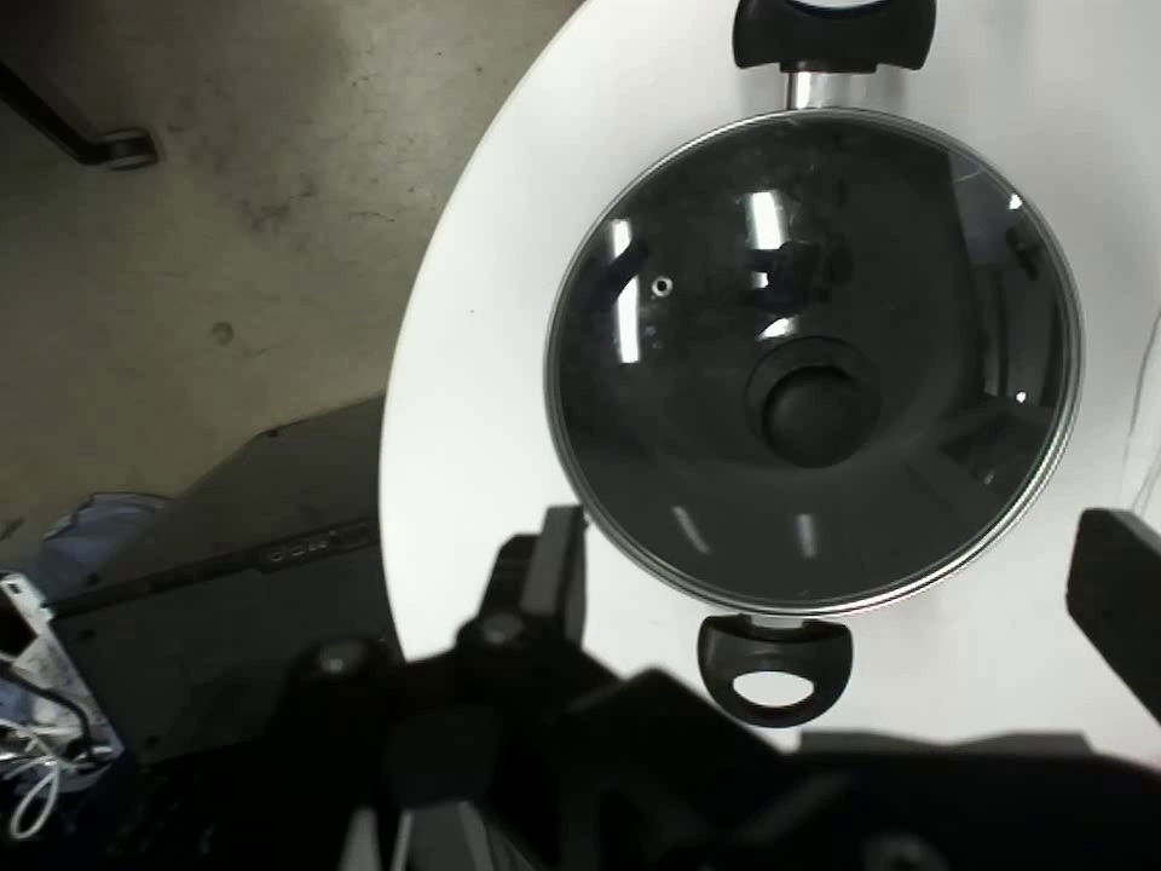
<question>Would you mind estimating how wide the lid is? (Unit: cm) Leave out the unit.</question>
<answer>24.6</answer>
<question>what is distance of the lid to the camera
(Unit: cm) Leave out the unit.</question>
<answer>44.5</answer>
